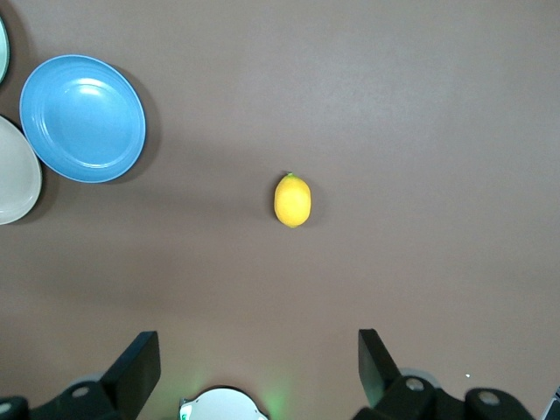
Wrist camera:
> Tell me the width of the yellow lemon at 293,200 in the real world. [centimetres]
5.9
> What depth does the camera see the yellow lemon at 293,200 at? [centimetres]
52.7
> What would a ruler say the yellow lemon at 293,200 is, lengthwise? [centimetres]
8.3
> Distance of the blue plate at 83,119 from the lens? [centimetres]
55.1
